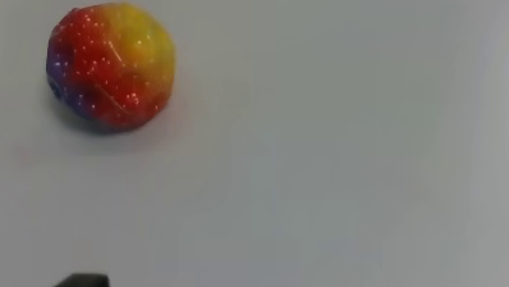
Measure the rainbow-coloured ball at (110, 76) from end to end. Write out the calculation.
True size ≈ 6.5 cm
Edges: (110, 4), (110, 128)
Size in the image = 128 - 4 = 124 px
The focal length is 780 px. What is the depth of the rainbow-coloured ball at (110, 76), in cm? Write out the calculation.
Depth = focal length * true size / size in the image = 780 * 6.5 / 124 = 40.9 cm
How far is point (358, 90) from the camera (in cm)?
44.9
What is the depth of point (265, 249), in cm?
38.7
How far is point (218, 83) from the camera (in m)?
0.453
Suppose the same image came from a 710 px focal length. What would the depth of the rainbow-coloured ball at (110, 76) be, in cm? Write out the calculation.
Depth = focal length * true size / size in the image = 710 * 6.5 / 124 = 37.2 cm
